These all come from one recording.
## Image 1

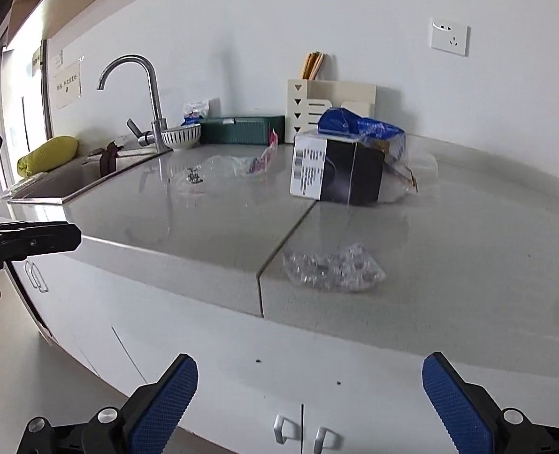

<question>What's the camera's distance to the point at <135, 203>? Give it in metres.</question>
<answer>0.403 m</answer>
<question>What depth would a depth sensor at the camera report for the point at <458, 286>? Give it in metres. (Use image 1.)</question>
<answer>0.206 m</answer>
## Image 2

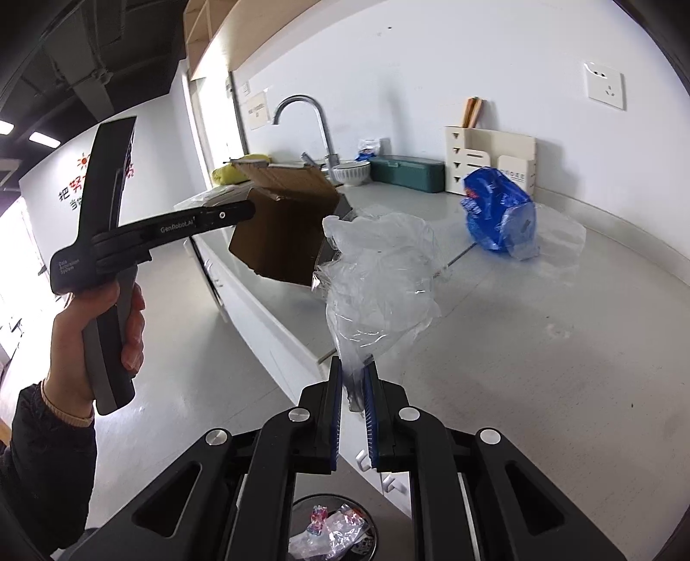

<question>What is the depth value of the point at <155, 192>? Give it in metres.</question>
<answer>3.507 m</answer>
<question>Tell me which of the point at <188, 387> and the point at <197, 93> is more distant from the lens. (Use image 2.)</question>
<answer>the point at <197, 93></answer>
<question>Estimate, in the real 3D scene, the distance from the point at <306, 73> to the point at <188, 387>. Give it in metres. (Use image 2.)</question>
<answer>1.634 m</answer>
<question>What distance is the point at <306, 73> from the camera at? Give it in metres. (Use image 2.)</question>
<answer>0.795 m</answer>
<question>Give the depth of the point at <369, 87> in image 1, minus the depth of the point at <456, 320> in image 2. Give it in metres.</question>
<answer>0.364 m</answer>
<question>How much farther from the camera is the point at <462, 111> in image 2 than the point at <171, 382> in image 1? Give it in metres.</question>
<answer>0.419 m</answer>
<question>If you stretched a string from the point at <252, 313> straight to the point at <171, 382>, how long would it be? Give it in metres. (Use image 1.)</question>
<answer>0.173 m</answer>
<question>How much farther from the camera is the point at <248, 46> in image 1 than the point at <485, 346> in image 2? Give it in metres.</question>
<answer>0.501 m</answer>
